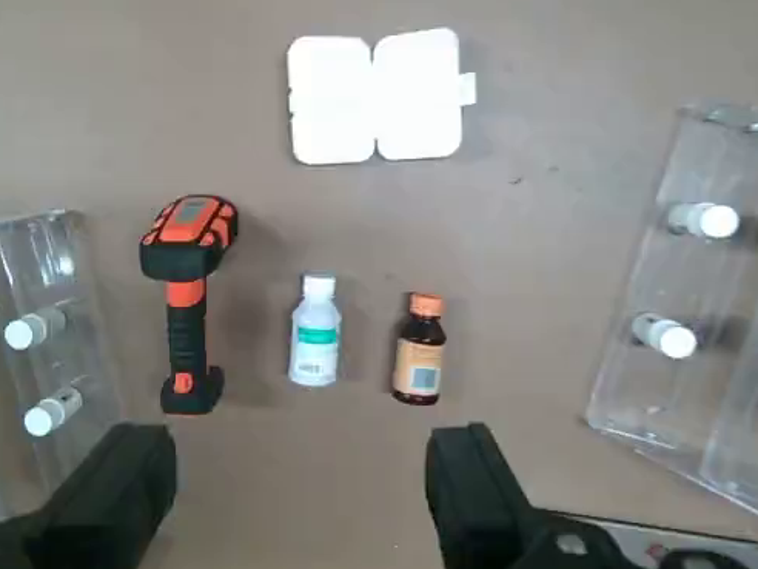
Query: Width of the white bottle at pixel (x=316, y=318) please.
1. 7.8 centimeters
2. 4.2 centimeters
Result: 2
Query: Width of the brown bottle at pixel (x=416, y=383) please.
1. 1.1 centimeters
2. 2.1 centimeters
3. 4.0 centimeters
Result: 3
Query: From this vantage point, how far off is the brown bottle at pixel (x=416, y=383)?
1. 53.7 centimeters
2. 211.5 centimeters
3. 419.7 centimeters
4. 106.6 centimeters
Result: 1
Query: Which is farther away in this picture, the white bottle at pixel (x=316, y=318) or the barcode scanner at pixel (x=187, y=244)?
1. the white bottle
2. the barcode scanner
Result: 1
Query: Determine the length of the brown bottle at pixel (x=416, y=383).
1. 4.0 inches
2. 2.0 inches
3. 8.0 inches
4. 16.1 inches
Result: 1
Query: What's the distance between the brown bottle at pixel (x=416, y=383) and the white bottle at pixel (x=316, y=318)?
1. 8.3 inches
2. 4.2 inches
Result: 2
